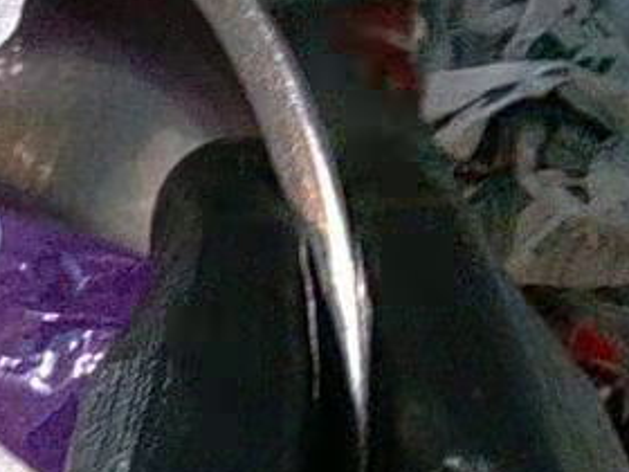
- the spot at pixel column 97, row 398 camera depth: 2.8 inches.
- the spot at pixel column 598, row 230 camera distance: 13.8 inches.
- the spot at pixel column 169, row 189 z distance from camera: 3.7 inches.
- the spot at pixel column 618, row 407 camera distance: 15.1 inches.
